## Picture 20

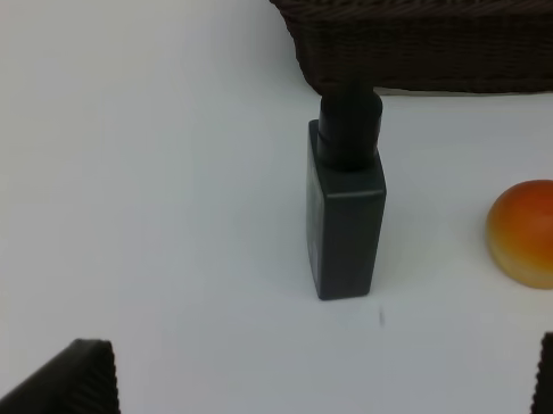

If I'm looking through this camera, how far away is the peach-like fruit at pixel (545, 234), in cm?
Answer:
~40.4 cm
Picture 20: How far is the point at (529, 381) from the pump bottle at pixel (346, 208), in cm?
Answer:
~16.2 cm
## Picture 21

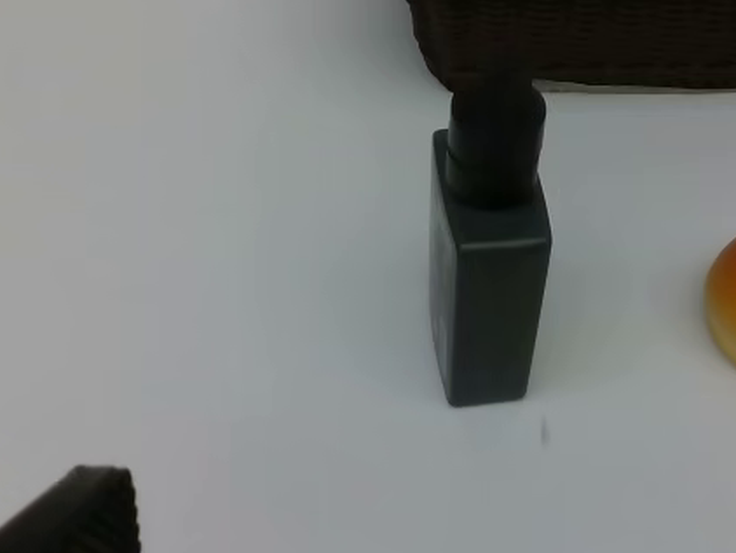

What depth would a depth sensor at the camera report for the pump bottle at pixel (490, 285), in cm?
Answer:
~35.6 cm
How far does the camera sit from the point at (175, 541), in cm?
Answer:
~40.5 cm
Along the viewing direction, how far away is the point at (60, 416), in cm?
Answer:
~44.0 cm
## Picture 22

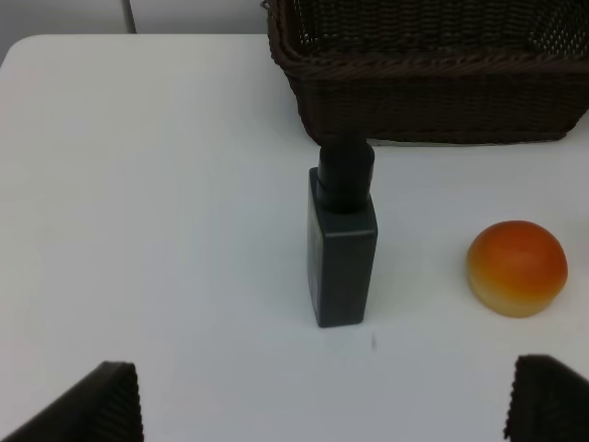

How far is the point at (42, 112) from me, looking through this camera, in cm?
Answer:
~59.2 cm
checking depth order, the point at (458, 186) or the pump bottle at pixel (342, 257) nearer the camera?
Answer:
The pump bottle at pixel (342, 257)
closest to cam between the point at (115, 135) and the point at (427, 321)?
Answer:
The point at (427, 321)
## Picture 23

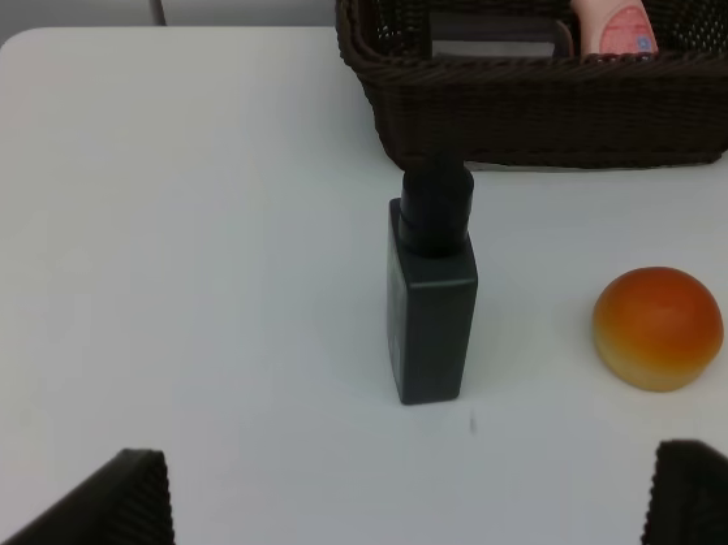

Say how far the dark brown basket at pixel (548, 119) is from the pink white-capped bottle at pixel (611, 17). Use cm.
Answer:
~11.0 cm
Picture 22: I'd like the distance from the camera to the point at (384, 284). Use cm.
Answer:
~46.2 cm
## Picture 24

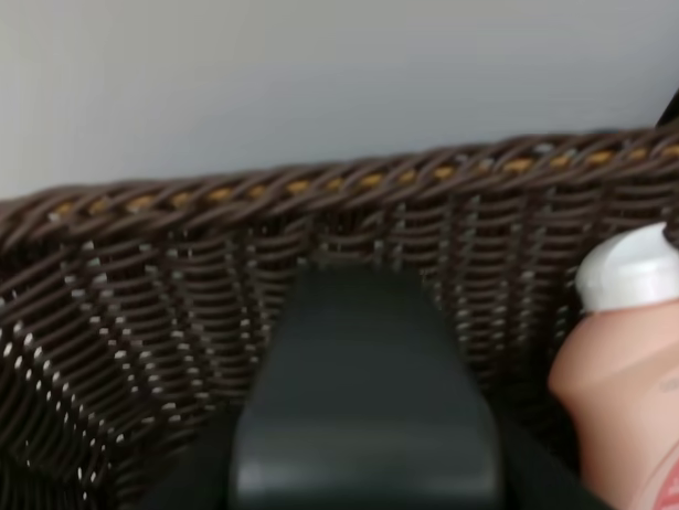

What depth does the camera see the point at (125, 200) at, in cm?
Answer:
~17.0 cm
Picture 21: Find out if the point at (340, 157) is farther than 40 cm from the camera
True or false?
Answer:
True
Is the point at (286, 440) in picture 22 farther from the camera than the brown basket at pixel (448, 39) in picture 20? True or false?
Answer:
False
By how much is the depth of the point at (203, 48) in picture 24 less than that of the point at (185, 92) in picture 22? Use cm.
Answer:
43.2 cm
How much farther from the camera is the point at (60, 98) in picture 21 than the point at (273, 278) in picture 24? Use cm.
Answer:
36.7 cm
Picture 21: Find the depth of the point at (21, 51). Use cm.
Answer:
~58.4 cm
